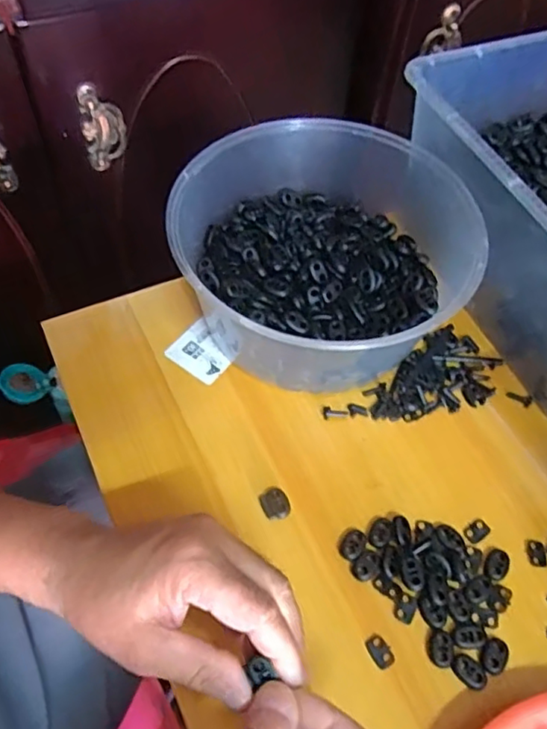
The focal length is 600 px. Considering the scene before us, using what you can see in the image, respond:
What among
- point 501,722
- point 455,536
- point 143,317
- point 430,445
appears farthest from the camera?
point 143,317

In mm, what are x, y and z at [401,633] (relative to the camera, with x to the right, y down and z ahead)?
(81, 171, 375)

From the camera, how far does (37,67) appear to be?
0.526m

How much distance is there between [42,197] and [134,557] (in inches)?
18.35

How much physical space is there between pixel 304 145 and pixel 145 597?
385 mm

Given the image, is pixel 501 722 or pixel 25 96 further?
pixel 25 96

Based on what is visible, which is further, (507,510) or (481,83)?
(481,83)

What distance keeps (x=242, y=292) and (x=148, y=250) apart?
0.310 metres

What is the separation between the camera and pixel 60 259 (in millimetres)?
703

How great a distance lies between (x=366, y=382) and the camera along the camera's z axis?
0.475 meters

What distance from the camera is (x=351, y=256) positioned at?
50.4 cm

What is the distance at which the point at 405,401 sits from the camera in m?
0.468

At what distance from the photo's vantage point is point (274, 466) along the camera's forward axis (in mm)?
433

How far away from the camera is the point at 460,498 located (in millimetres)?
431

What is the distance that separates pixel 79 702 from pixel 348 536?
0.239m

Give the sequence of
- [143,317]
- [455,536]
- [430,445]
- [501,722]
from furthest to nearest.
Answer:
[143,317] → [430,445] → [455,536] → [501,722]

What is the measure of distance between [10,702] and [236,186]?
423mm

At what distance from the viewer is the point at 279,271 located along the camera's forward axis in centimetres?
49.0

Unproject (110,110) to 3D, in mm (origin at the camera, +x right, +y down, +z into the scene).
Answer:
(-155, -241, 575)

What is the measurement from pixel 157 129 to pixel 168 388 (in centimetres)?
30.9

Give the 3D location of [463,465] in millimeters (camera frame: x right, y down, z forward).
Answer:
(140, 75, 446)

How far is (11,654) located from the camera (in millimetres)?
398

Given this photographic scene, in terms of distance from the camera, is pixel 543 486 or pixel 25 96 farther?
pixel 25 96
